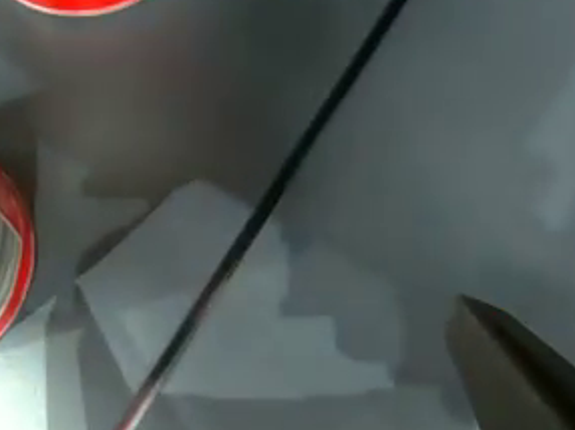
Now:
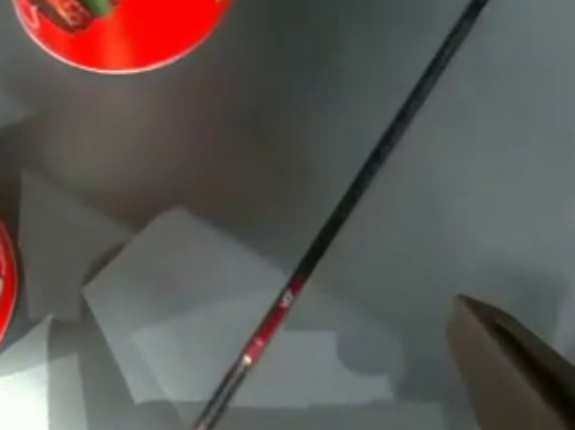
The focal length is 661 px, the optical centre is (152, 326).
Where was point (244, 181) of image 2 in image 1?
[241, 170]
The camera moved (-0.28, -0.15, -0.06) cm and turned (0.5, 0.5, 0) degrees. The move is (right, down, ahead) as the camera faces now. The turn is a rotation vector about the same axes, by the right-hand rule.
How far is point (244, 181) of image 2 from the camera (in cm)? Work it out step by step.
Match in image 1: (241, 170)
Lens distortion: small
With the camera's turn undone = (241, 170) rotated by (-0.5, -0.5, 0) degrees = (235, 176)
Parallax in x = 235 - 244 = -9 px, too small to triangulate
Estimated depth ≈ 20.1 cm
